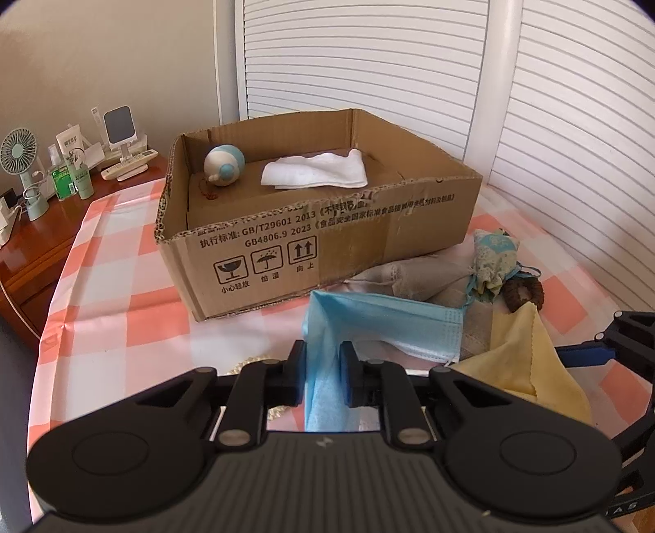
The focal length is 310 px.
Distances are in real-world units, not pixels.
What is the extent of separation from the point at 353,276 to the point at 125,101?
32.56 inches

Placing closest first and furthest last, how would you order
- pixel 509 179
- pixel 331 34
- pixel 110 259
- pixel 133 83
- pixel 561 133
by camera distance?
pixel 110 259, pixel 561 133, pixel 509 179, pixel 331 34, pixel 133 83

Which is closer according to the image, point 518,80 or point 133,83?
point 518,80

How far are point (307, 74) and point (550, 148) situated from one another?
0.545 m

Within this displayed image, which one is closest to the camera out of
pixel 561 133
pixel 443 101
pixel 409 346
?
pixel 409 346

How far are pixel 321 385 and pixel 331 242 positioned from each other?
10.3 centimetres

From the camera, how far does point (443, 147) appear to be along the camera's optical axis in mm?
481

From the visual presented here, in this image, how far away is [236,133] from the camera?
34.6cm

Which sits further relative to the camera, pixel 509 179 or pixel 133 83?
pixel 133 83

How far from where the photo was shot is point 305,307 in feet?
0.725

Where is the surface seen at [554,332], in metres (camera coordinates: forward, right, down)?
(0.197, 0.189, 0.048)

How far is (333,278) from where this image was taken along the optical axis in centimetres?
22.8

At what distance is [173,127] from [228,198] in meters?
0.683

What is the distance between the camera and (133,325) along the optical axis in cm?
20.0

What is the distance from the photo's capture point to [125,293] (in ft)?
0.731

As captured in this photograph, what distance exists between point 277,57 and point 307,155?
0.468 meters

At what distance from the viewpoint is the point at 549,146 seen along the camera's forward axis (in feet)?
1.029

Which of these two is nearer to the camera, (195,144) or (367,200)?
(367,200)

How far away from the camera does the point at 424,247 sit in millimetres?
247

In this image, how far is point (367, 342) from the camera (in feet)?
0.500

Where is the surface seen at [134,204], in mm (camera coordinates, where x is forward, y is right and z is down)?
(329, -243, -89)

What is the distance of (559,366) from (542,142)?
33.0 cm

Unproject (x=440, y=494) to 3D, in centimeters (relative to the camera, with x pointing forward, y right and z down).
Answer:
(3.9, 2.0, 3.7)
